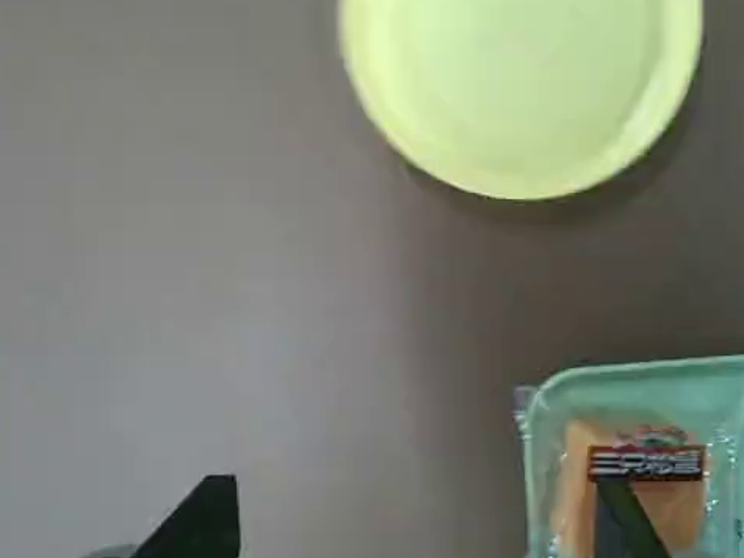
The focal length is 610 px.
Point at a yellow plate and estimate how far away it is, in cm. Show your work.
Position in the image: (520, 46)
Edge pixels: (340, 53), (699, 53)
Apparent span = 699 - 340 = 359 px
Physical span ≈ 18.9 cm
Depth = focal length * physical span / apparent span = 610 * 18.9 / 359 = 32.1 cm
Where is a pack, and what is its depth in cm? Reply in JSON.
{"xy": [674, 508], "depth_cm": 31.4}
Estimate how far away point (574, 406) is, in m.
0.353
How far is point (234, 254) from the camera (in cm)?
33.8
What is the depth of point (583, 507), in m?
0.313
